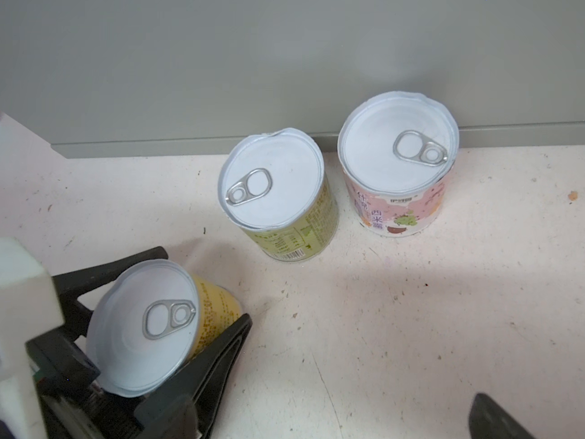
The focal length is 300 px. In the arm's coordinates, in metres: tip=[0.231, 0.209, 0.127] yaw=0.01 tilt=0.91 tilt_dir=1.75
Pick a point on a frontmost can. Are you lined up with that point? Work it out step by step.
Frontmost can: pixel (277, 200)
Where the gripper would land if lowered vertically: (364, 398)
Gap right in the picture ≈ -0.043 m
Gap up in the picture ≈ 0.109 m
Picture right, in the arm's axes = (cos(yaw), sin(yaw)) = (cos(0.01), sin(0.01)) = (1.000, 0.010)
Picture up, in the arm's axes = (-sin(yaw), cos(yaw)) = (-0.010, 1.000)
Move = gap right × picture right + gap up × picture up = -0.043 × (1.000, 0.010) + 0.109 × (-0.010, 1.000) = (-0.044, 0.109) m
Goal = tip + move = (0.231, 0.209) + (-0.044, 0.109) = (0.187, 0.318) m
Length of the move = √((-0.044)² + 0.109²) = 0.118 m
Lined up (within 0.02 m)? 0.118 ≥ 0.02, so no
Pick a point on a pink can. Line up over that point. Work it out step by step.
Pink can: pixel (400, 132)
Where the gripper would land if lowered vertically: (364, 398)
Gap right in the picture ≈ 0.038 m
Gap up in the picture ≈ 0.145 m
Picture right, in the arm's axes = (cos(yaw), sin(yaw)) = (cos(0.01), sin(0.01)) = (1.000, 0.010)
Picture up, in the arm's axes = (-sin(yaw), cos(yaw)) = (-0.010, 1.000)
Move = gap right × picture right + gap up × picture up = 0.038 × (1.000, 0.010) + 0.145 × (-0.010, 1.000) = (0.037, 0.145) m
Goal = tip + move = (0.231, 0.209) + (0.037, 0.145) = (0.268, 0.354) m
Length of the move = √(0.037² + 0.145²) = 0.150 m
Already lined up (within 0.02 m)? 0.150 ≥ 0.02, so no
